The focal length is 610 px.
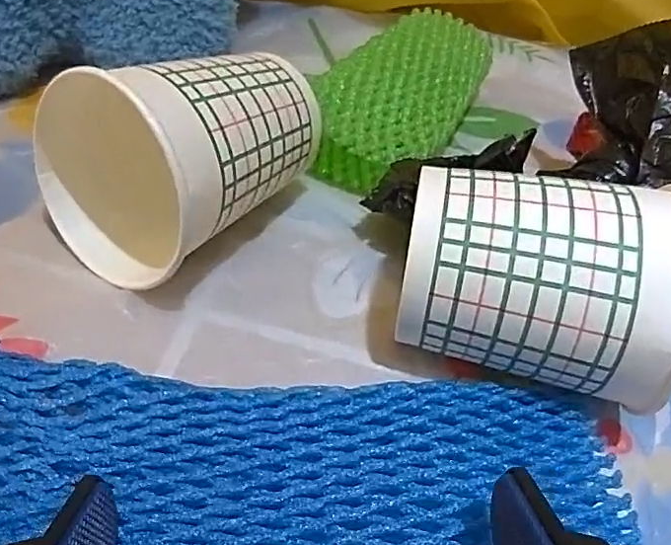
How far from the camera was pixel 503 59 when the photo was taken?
13.50 inches

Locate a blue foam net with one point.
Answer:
(271, 480)

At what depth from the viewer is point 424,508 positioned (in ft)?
0.42

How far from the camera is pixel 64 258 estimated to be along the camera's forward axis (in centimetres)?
18.3

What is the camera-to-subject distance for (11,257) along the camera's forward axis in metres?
0.18

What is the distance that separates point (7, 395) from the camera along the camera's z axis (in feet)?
0.44

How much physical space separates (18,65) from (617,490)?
28.9 centimetres

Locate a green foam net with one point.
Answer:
[400,87]

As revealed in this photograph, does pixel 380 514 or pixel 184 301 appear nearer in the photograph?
pixel 380 514

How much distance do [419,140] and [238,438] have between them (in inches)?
5.61

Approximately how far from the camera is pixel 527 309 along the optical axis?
142 mm

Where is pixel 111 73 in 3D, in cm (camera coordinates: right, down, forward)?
(-5.9, -5.5, 14.8)

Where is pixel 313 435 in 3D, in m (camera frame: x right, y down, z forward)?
(-0.005, 0.039, 0.141)

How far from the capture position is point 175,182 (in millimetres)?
143

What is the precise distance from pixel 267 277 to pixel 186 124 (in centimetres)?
6.0

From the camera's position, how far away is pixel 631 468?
6.21 inches

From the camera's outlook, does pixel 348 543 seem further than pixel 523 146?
No

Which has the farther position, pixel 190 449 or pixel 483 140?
pixel 483 140

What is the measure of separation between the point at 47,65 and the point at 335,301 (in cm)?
19.6
